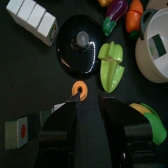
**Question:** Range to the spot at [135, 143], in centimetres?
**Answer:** 7.1 centimetres

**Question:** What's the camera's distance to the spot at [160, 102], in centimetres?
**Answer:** 24.4 centimetres

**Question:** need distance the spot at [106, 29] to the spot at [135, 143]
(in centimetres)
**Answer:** 20.3 centimetres

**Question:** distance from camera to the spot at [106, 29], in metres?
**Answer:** 0.232 metres

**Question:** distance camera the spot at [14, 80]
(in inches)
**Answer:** 8.4 inches

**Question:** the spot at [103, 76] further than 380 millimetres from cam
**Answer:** no

